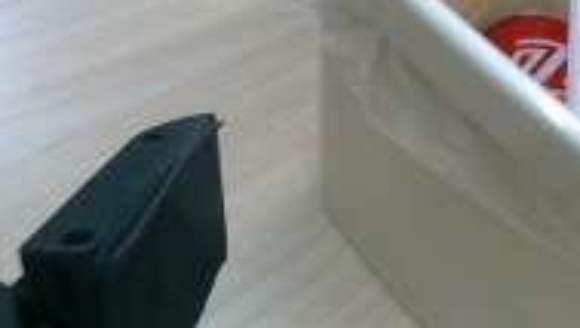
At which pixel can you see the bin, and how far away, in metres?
[489,249], 0.194 metres

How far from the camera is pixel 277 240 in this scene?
0.294m

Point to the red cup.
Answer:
[529, 50]

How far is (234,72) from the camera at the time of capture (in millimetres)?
351

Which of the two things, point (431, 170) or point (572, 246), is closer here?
point (572, 246)

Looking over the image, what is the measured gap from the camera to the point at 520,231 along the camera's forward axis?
0.566 ft

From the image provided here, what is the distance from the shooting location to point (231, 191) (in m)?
0.308

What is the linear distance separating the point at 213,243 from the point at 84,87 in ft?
0.862

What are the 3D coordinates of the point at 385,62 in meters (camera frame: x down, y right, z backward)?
(-0.028, 0.027, -0.183)

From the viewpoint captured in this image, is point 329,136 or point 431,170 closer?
point 431,170

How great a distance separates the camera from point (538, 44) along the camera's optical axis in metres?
0.277

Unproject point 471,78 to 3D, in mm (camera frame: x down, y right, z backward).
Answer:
(-20, 43, -154)

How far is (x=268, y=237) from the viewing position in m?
0.294

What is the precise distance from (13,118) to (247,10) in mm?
130

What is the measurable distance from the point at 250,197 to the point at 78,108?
96mm

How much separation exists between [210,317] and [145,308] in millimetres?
201

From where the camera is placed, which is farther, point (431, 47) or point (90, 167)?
point (90, 167)

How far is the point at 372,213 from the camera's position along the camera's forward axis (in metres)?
0.253

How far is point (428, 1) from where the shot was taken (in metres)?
0.161
